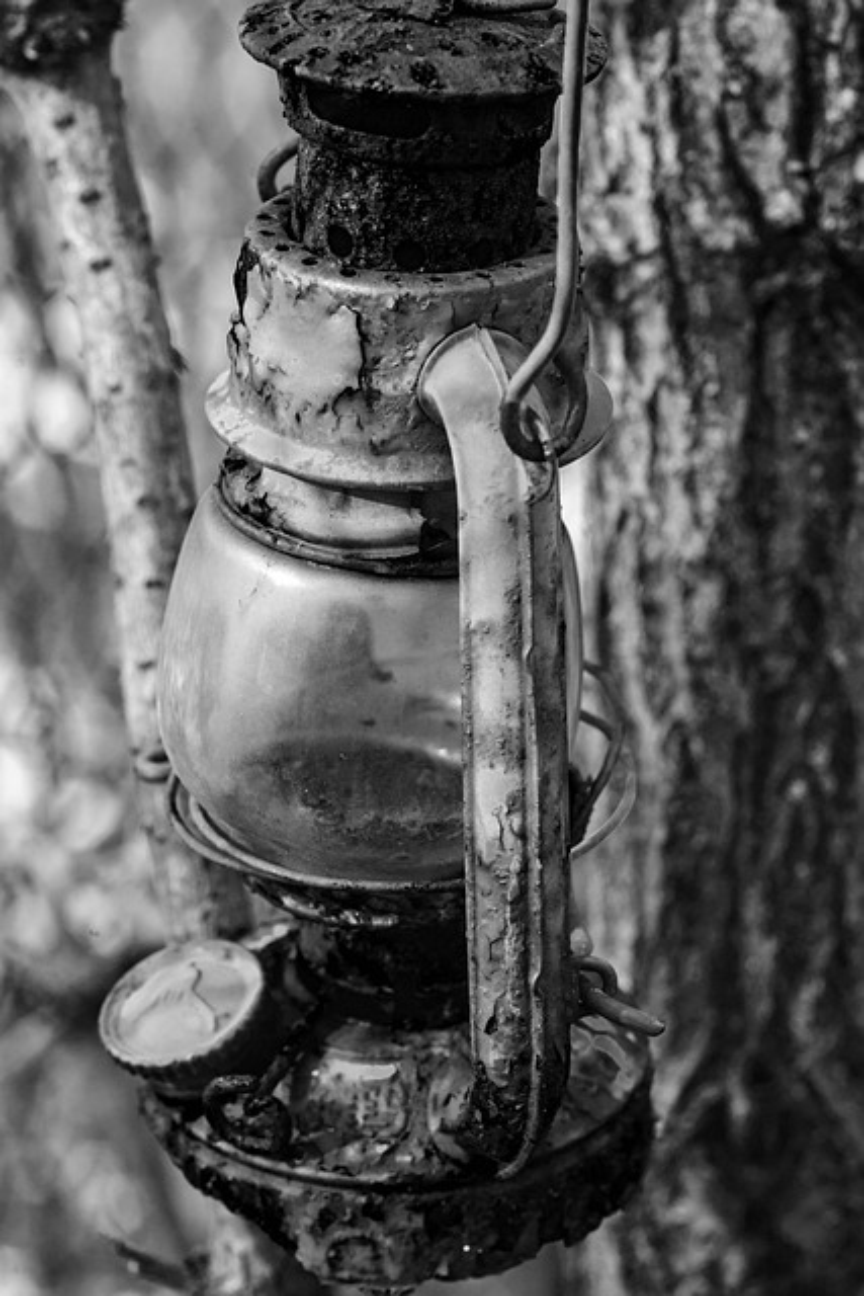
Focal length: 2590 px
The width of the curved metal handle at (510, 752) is 2.0 centimetres.
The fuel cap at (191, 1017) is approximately 4.1 centimetres in width.
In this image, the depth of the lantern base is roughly 58.6 centimetres.
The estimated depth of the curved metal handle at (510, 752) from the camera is 52.1 centimetres.
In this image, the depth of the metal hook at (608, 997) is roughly 56.5 centimetres.
